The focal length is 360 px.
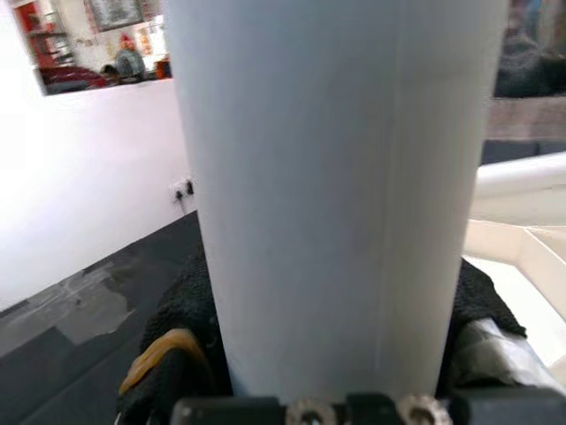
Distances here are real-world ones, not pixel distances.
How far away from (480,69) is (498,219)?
297 mm

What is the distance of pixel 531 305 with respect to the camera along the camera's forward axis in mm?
238

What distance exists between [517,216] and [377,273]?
0.300m

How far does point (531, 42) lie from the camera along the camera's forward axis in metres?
0.891

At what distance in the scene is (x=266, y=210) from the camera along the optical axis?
57 millimetres

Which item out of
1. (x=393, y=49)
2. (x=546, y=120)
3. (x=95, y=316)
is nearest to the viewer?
(x=393, y=49)

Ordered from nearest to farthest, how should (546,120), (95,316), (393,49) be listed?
(393,49), (95,316), (546,120)

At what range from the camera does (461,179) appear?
0.189 ft

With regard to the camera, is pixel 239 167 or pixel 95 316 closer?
pixel 239 167

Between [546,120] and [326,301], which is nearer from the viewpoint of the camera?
[326,301]

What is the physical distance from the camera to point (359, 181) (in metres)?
0.054

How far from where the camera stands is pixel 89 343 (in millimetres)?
230

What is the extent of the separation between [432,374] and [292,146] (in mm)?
50

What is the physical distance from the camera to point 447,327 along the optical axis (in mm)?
67

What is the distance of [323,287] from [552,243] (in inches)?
11.58

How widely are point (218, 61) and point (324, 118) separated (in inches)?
0.66

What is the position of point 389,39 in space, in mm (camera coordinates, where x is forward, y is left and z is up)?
(46, -14, 22)

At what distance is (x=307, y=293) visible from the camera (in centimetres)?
6.2

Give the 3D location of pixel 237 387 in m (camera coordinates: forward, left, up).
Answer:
(0.066, 0.008, -0.033)

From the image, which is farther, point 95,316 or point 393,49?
point 95,316

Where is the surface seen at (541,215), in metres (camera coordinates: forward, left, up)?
(0.297, -0.214, -0.007)

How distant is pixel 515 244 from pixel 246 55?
313 millimetres

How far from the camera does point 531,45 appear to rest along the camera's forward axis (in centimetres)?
89.1
